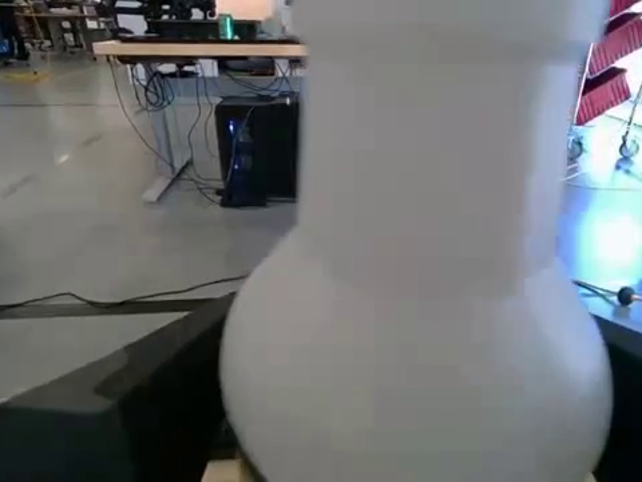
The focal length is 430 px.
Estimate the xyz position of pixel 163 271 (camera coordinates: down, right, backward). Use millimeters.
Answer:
(113, -589, -1679)

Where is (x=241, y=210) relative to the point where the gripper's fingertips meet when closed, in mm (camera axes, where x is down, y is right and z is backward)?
(-165, -400, -2031)

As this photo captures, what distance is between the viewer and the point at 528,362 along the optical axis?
0.201 ft

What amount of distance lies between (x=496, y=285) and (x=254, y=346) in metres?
0.04

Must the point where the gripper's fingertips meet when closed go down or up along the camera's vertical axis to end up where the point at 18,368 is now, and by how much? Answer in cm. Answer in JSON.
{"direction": "down", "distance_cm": 33.5}

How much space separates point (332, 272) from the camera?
0.221 feet

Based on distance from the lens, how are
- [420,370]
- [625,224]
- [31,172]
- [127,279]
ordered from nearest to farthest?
[420,370] → [127,279] → [625,224] → [31,172]

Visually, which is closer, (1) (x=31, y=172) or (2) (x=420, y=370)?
(2) (x=420, y=370)

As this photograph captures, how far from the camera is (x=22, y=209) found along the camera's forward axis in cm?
215.9

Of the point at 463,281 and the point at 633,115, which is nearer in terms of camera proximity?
the point at 463,281

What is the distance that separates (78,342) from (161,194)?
3.656 ft

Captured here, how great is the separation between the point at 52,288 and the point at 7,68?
4.17m

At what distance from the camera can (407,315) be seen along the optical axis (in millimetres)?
63

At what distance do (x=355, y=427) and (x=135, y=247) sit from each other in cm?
194.0

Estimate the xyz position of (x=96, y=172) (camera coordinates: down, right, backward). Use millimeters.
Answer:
(-403, -1303, -2618)

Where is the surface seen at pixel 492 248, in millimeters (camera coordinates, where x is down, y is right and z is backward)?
(1, 25, -60)

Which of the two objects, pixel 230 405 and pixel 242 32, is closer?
pixel 230 405

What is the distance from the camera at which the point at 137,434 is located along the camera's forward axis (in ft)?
0.21

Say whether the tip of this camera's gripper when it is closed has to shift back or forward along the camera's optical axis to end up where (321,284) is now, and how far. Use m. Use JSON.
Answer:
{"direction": "back", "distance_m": 0.040}

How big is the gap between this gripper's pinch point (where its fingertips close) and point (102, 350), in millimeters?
1404

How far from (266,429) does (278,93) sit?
2.32m

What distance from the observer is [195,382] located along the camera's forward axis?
0.08 m

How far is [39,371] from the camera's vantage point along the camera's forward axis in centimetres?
124.5

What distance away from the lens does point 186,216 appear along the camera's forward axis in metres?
2.10

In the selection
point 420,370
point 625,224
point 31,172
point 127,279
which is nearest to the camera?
point 420,370

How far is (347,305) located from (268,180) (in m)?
2.17

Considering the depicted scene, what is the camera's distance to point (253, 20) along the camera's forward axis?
2.06 metres
